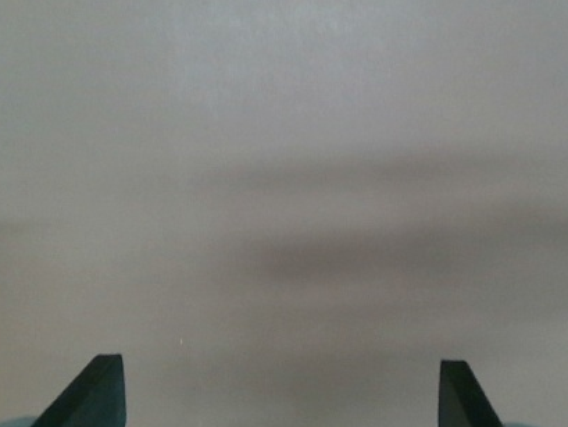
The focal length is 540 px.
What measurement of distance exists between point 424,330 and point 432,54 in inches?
11.16

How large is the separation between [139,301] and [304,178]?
21.5 cm

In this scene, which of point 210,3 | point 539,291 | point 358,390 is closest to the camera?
point 210,3

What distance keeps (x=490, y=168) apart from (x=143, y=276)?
1.212ft

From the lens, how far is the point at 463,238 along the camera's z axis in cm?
54.1

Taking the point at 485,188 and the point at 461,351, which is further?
the point at 461,351

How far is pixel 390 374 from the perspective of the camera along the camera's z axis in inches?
22.91

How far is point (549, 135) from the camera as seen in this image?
0.51 m

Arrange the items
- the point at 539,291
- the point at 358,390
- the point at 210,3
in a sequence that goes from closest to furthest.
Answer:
the point at 210,3
the point at 539,291
the point at 358,390

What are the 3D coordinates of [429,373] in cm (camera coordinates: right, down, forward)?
(15.7, 17.1, 57.9)

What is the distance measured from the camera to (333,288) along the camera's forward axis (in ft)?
1.84

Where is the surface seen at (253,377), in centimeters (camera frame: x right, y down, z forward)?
(-3.2, 17.4, 59.1)

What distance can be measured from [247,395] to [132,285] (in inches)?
6.72

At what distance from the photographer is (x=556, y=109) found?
50.4 cm

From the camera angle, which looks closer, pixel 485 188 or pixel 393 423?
pixel 485 188

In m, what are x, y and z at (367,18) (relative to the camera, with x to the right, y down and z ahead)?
(0.079, -0.185, 0.495)

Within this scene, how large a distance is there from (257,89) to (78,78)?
0.17 metres

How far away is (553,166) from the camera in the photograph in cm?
51.8

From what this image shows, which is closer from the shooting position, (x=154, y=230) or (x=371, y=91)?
(x=371, y=91)

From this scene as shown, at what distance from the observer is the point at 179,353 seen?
0.59 metres

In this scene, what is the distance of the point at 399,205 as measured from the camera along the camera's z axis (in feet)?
1.76

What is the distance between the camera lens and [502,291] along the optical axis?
0.55 meters

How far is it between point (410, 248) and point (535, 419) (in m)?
0.24
